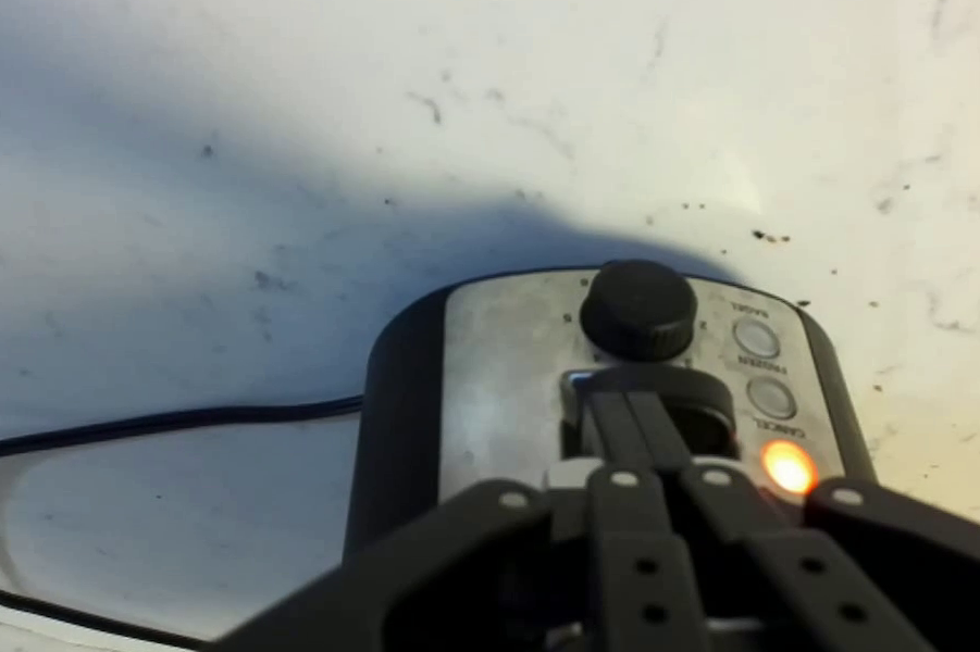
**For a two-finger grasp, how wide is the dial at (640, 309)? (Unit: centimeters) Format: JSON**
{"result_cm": 3}

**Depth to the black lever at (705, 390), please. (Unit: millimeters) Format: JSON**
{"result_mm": 190}

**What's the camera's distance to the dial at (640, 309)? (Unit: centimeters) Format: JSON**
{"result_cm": 19}

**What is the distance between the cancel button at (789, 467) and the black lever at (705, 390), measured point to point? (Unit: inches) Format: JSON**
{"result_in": 1}

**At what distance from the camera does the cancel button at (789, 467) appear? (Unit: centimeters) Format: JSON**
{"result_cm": 18}

